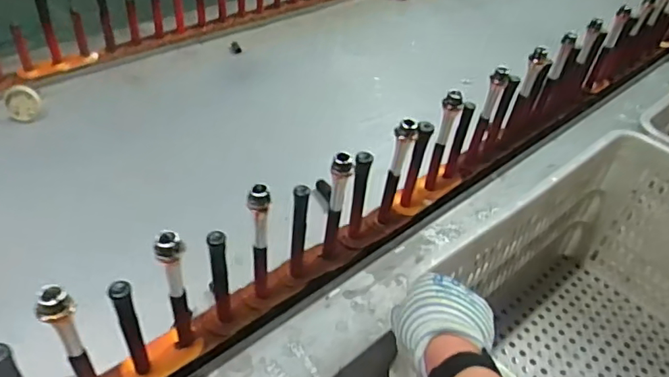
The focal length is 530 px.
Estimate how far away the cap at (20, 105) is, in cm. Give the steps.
Endpoints: (4, 103), (42, 103)
Physical size ≈ 6.5 cm
Size in the image = 42 - 4 = 38 px
Depth = focal length * physical size / size in the image = 530 * 6.5 / 38 = 90.7 cm
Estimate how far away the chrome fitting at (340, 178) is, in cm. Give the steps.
Endpoints: (342, 151), (340, 211)
Physical size ≈ 6.9 cm
Size in the image = sqrt((342 - 340)^2 + (211 - 151)^2) = 60 px
Depth = focal length * physical size / size in the image = 530 * 6.9 / 60 = 61.0 cm
